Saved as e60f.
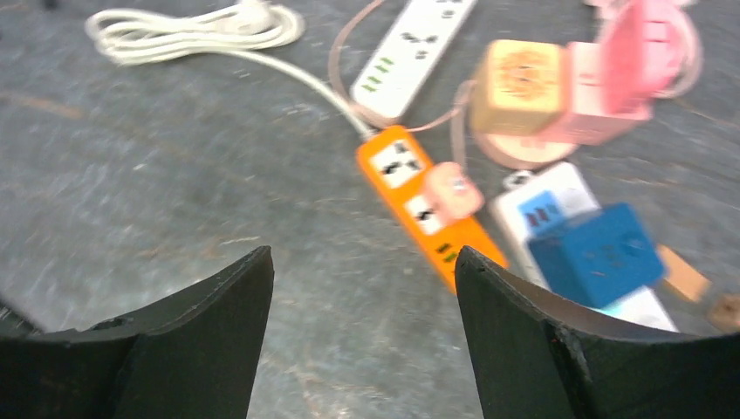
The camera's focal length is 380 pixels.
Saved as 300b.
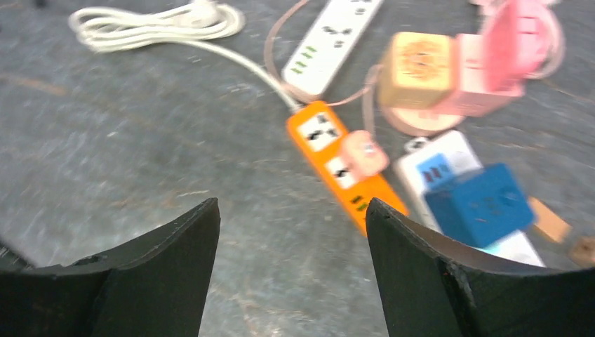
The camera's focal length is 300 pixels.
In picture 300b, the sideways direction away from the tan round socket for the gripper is left.
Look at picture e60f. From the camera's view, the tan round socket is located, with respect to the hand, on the right.
